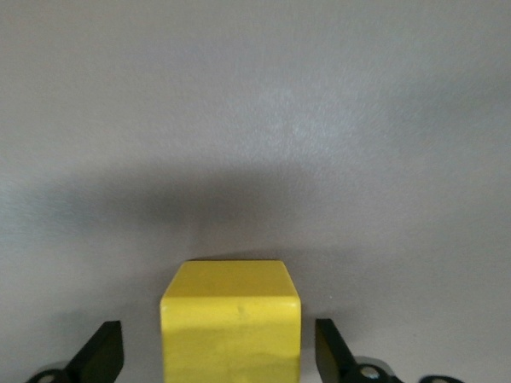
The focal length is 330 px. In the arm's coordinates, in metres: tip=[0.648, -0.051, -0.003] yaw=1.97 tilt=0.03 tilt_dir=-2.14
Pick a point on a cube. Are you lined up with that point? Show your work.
Cube: at (229, 338)
Going straight down, the gripper lands at: (219, 326)
Offset right in the picture ~ 0.007 m
Offset up in the picture ~ 0.017 m (as if seen from straight overhead; perspective puts the point's pixel below the landing spot)
Picture right, in the arm's axes = (cos(yaw), sin(yaw)) = (cos(1.97), sin(1.97)) = (-0.389, 0.921)
Picture up, in the arm's axes = (-sin(yaw), cos(yaw)) = (-0.921, -0.389)
Move = offset right * picture right + offset up * picture up = 0.007 * (-0.389, 0.921) + 0.017 * (-0.921, -0.389) = (-0.018, 0.000) m
New position = tip + move = (0.648, -0.051) + (-0.018, 0.000) = (0.630, -0.051) m
Length of the move = sqrt((-0.018)**2 + 0.000**2) = 0.018 m
Lined up (within 0.02 m)? 0.018 < 0.02, so yes
